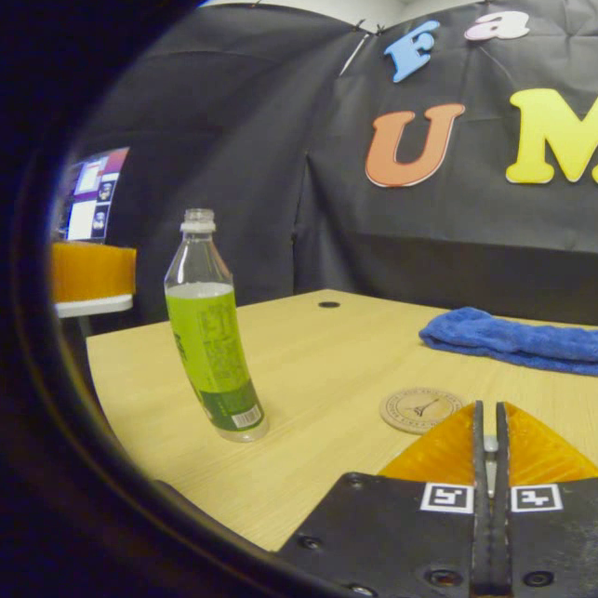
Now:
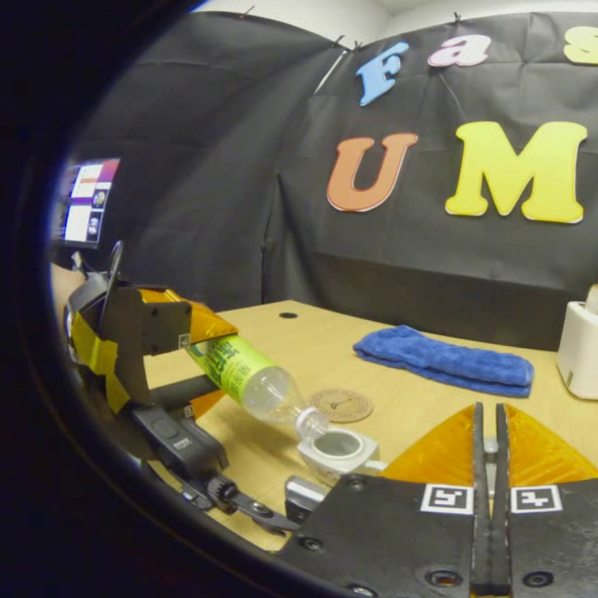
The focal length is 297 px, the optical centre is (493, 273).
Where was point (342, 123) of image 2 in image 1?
[376, 100]
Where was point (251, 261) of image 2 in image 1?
[280, 250]
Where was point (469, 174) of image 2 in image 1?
[530, 140]
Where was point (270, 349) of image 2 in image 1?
[316, 342]
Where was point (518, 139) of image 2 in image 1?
[579, 104]
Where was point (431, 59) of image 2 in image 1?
[467, 33]
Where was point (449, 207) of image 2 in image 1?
[511, 175]
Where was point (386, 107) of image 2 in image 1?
[424, 81]
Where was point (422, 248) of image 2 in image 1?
[484, 221]
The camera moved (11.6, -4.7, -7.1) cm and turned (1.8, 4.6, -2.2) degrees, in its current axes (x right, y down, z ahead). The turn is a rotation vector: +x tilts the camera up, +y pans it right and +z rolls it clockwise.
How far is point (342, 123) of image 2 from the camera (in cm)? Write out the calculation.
Match in image 1: (376, 100)
Lens distortion: too large to triangulate
Depth ≈ 90.1 cm
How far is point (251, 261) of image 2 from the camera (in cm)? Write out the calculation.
Match in image 1: (280, 250)
Lens distortion: too large to triangulate
Depth ≈ 84.7 cm
